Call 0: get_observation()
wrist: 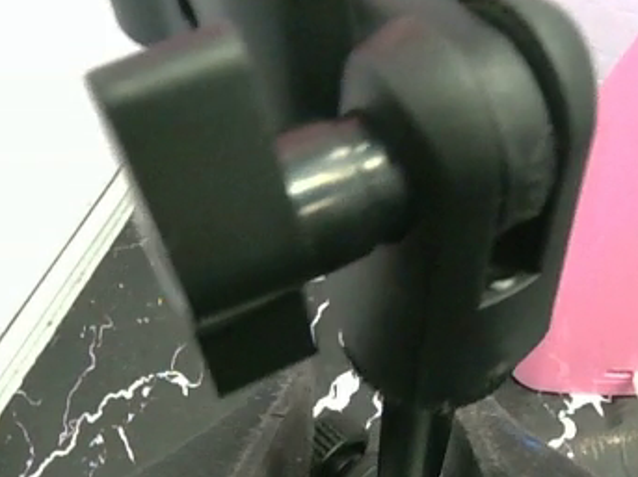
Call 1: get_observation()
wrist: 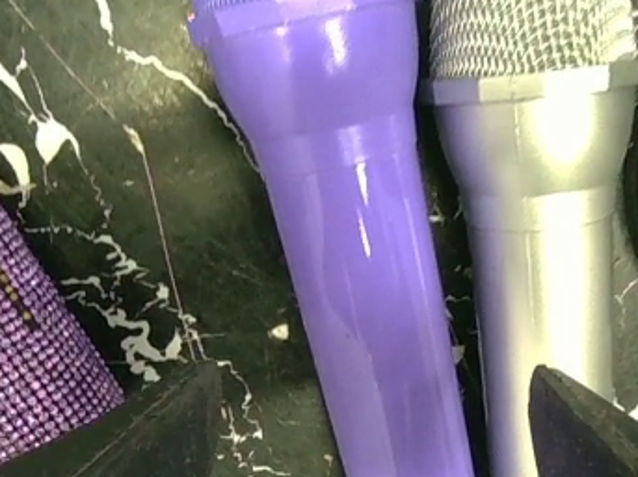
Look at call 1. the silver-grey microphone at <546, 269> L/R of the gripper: Right.
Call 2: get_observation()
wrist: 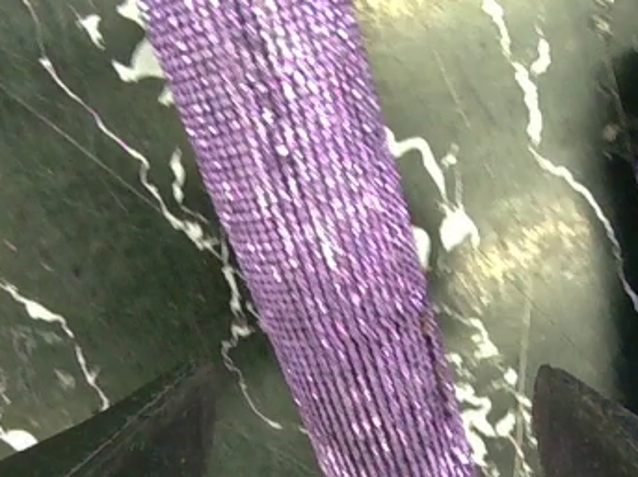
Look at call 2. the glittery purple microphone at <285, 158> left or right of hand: Left.
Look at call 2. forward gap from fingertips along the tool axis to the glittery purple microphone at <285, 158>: 1 inch.
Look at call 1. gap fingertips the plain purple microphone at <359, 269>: 1 inch.
